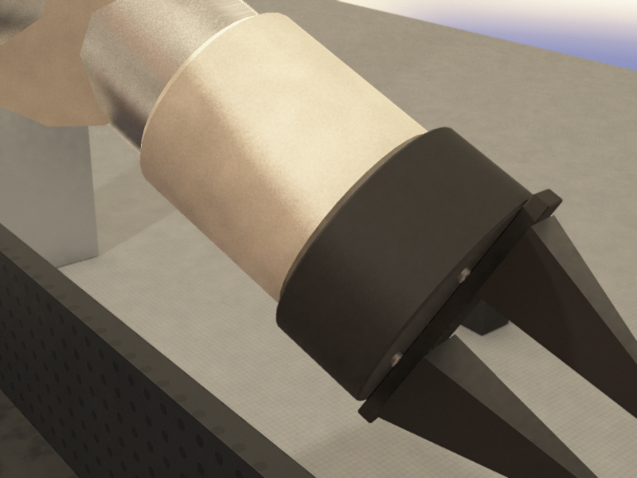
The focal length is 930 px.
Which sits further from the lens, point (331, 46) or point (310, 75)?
point (331, 46)

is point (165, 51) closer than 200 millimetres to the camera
no

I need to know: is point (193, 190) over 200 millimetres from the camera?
yes

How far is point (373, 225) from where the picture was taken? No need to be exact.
about 256 millimetres

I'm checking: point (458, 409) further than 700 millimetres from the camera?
no

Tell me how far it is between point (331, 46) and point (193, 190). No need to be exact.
about 4472 millimetres

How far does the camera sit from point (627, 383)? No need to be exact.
about 263 millimetres

